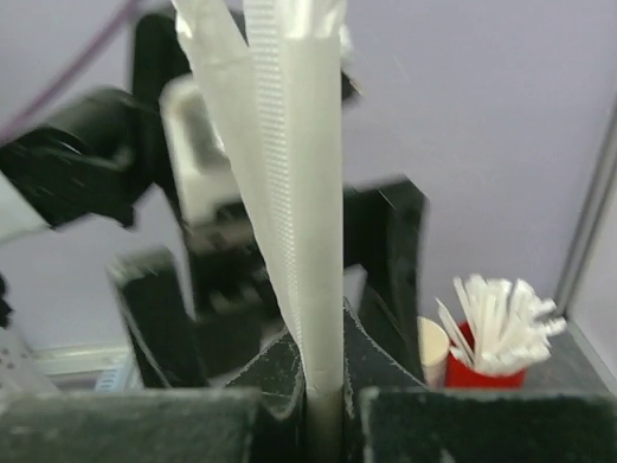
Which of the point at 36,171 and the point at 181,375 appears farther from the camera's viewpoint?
the point at 36,171

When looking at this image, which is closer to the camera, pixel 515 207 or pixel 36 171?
pixel 36 171

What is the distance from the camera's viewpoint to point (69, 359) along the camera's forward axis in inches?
33.39

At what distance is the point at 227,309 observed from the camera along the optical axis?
0.21 metres

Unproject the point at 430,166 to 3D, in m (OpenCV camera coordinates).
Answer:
(0.187, -0.100, 0.702)

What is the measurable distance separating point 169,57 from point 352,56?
42.1 centimetres

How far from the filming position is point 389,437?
33 mm

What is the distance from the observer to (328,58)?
0.211 feet

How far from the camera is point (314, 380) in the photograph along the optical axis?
0.272ft

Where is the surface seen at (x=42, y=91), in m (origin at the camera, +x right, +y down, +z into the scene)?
(-0.345, -0.181, 0.619)

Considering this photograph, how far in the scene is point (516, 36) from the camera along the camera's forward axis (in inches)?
23.74

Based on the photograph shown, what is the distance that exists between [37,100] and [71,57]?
78mm

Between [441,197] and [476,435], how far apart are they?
732mm

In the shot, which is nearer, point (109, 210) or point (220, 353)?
point (220, 353)

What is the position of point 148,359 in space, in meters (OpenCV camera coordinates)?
(-0.061, 0.049, 0.181)

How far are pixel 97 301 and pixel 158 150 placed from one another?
2.079ft

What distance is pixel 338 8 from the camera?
0.207 feet

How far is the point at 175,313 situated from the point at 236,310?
42 millimetres

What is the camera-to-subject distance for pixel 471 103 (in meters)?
0.65

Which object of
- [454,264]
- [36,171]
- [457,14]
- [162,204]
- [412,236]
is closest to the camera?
[412,236]

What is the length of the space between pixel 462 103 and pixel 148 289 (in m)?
0.59

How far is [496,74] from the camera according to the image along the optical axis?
62.9cm

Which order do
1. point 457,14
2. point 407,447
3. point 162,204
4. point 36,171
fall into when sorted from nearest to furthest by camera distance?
point 407,447 → point 36,171 → point 457,14 → point 162,204
